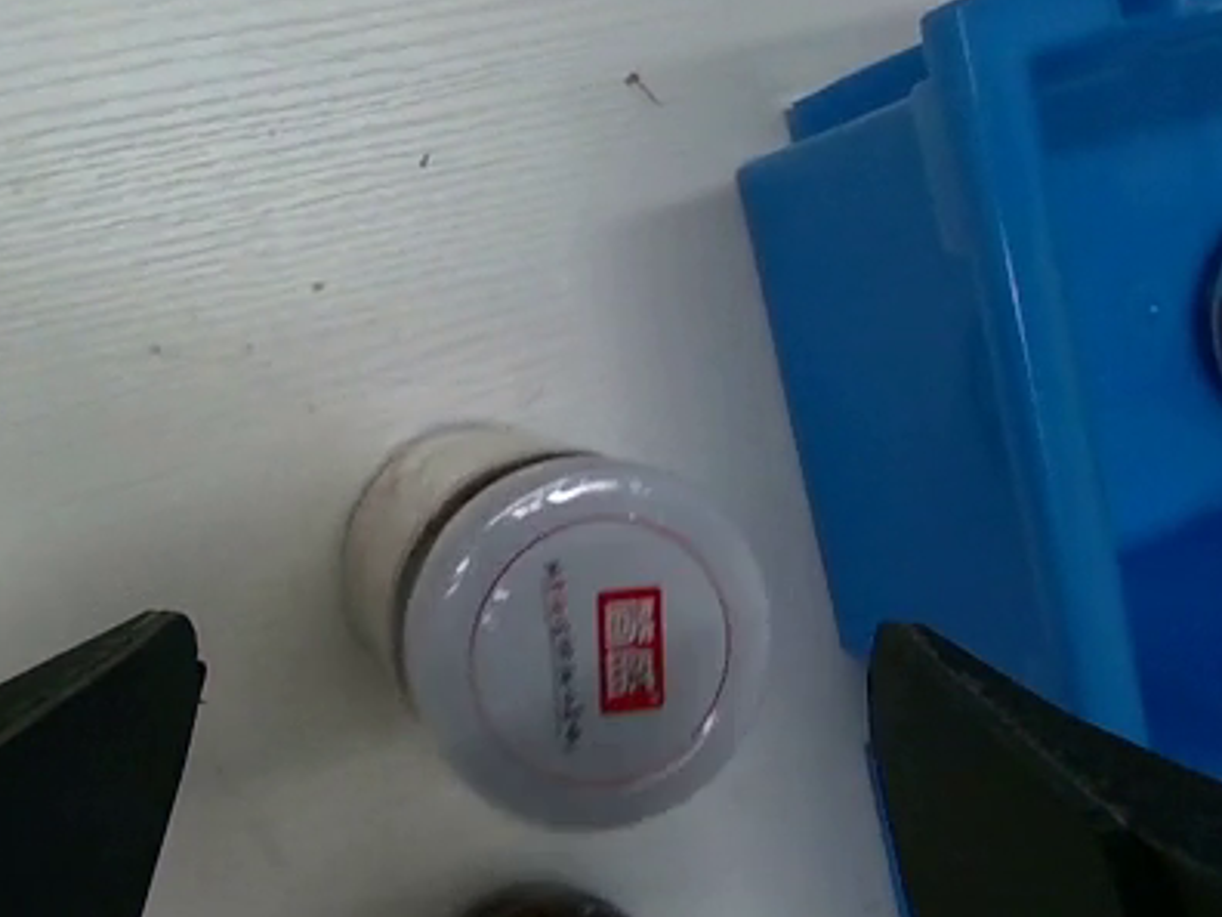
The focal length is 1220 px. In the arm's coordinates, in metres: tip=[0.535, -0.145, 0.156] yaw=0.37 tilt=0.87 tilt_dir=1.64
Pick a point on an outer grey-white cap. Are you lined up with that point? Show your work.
Outer grey-white cap: pixel (584, 640)
Spot straight below the gripper: (447, 601)
Gap right in the image ≈ 0.022 m
Gap up in the image ≈ -0.006 m
Image right, in the arm's axes = (cos(yaw), sin(yaw)) = (cos(0.37), sin(0.37)) = (0.932, 0.362)
Image up, in the arm's axes = (-sin(yaw), cos(yaw)) = (-0.362, 0.932)
Move = gap right × image right + gap up × image up = 0.022 × (0.932, 0.362) + (-0.006) × (-0.362, 0.932) = (0.023, 0.002) m
New position = tip + move = (0.535, -0.145) + (0.023, 0.002) = (0.558, -0.143) m
Length of the move = √(0.023² + 0.002²) = 0.023 m
Lined up (within 0.02 m)? 0.023 ≥ 0.02, so no
